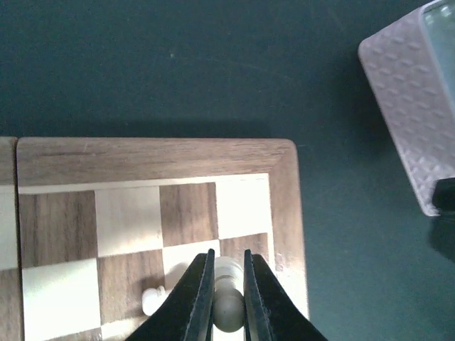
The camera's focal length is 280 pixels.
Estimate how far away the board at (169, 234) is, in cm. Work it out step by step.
Physical size ≈ 14.2 cm
Edge pixels: (20, 240), (302, 230)
Size in pixels = √((302 − 20)² + (240 − 230)²) = 282 px
Depth = focal length × physical size / size in pixels = 280 × 14.2 / 282 = 14.1 cm
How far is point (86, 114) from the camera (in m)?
0.15
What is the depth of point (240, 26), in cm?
18.9
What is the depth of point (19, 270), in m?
0.11
